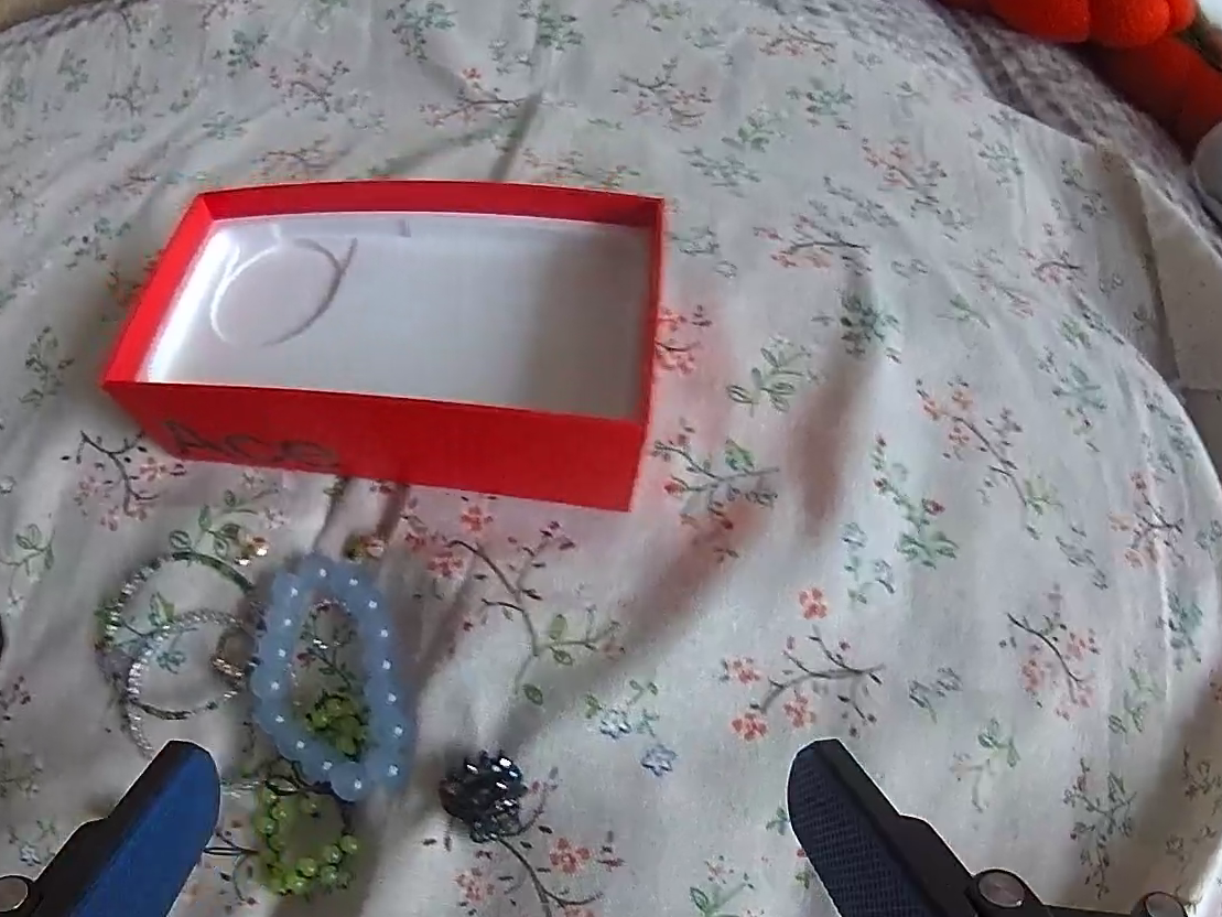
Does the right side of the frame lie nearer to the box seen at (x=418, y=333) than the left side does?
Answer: No
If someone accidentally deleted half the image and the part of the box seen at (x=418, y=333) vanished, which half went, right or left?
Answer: Left
